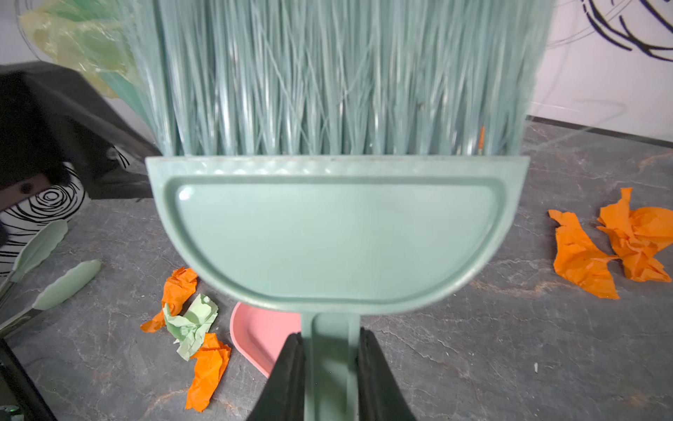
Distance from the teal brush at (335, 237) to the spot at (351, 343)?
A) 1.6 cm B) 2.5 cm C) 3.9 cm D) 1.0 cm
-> C
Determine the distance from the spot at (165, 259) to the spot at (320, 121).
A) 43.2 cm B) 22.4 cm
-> A
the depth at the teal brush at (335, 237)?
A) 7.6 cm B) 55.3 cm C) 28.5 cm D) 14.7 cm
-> A
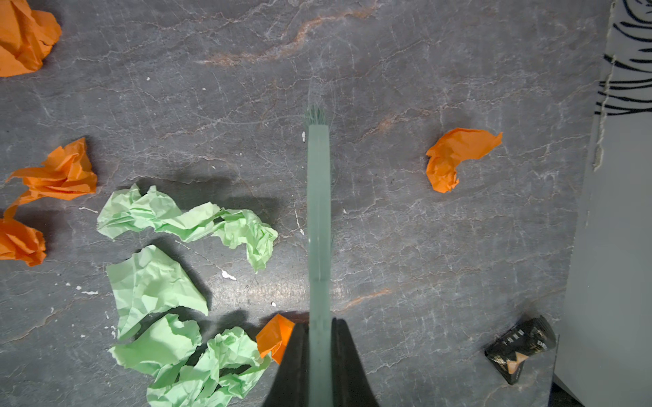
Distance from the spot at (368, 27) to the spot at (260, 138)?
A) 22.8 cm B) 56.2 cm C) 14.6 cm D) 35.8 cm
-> C
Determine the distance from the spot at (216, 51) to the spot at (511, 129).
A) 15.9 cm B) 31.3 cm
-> B
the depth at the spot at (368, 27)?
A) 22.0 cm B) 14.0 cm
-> A
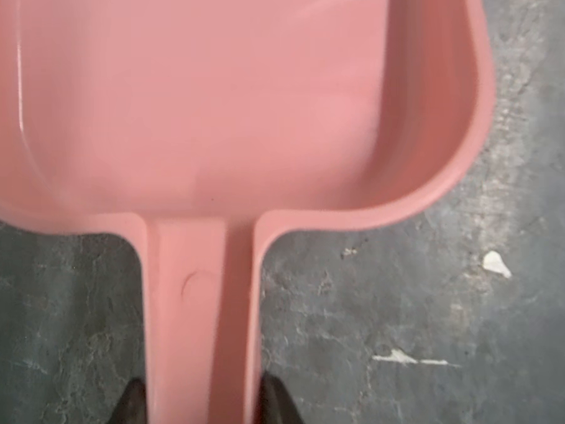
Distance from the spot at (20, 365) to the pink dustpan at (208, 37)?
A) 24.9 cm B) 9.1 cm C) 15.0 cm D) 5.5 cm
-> C
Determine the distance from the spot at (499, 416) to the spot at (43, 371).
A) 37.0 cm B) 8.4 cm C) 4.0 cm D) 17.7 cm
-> D
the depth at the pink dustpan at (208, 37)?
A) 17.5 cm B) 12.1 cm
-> B
